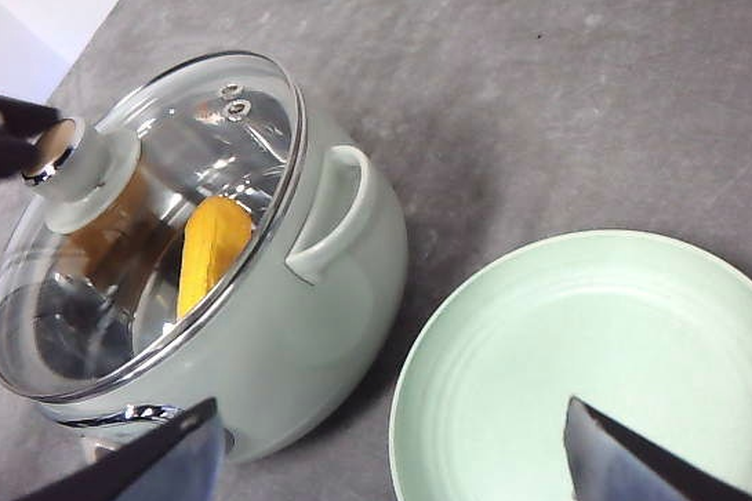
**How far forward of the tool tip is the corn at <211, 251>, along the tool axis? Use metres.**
Moving straight along its axis, the tool tip reaches the level of the corn at <211, 251> after 0.271 metres.

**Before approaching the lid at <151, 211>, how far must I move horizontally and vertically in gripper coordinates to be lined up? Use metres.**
The sideways and vertical offset from the gripper's axis to the lid at <151, 211> is 0.173 metres to the left and 0.035 metres down.

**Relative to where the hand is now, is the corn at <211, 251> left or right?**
Relative to the gripper, the corn at <211, 251> is on the left.

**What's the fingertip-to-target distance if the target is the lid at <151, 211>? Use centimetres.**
Measured at the fingertips, my distance to the lid at <151, 211> is 36.7 centimetres.

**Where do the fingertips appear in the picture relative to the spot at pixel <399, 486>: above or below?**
The fingertips appear above the spot at pixel <399, 486> in the picture.

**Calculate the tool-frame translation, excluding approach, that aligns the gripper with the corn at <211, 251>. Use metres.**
The alignment correction needed for the corn at <211, 251> in the gripper's own frame is 0.118 metres to the left and 0.048 metres down.

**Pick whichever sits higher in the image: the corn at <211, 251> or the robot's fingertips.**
In the image, the corn at <211, 251> appears higher than the robot's fingertips.

